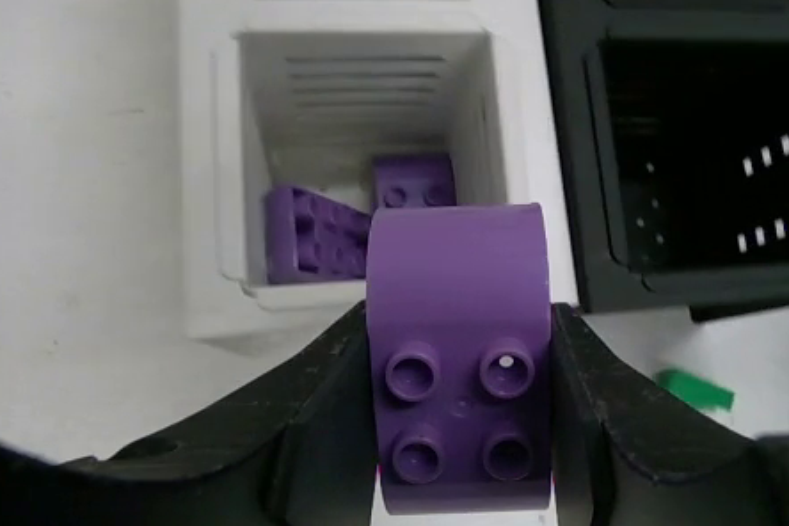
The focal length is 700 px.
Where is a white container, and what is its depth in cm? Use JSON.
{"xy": [310, 75], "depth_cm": 22.8}
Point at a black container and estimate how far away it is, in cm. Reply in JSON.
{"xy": [720, 187], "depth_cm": 30.5}
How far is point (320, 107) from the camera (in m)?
0.255
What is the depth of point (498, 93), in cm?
21.0
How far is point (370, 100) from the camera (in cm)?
25.5
